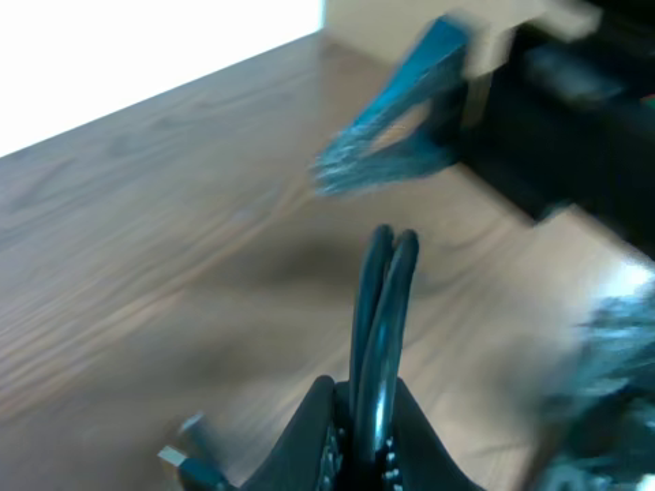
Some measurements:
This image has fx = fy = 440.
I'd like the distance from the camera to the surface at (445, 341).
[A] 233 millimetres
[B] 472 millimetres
[B]
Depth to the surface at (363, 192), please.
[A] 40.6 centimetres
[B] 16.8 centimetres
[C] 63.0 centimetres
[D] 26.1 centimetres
[C]
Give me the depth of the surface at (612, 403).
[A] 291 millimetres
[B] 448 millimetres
[A]
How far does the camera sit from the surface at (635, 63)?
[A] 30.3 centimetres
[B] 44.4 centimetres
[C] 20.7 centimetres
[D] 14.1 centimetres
[D]
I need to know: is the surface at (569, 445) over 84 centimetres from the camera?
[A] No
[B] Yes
[A]
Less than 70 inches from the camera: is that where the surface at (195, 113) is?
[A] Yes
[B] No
[A]
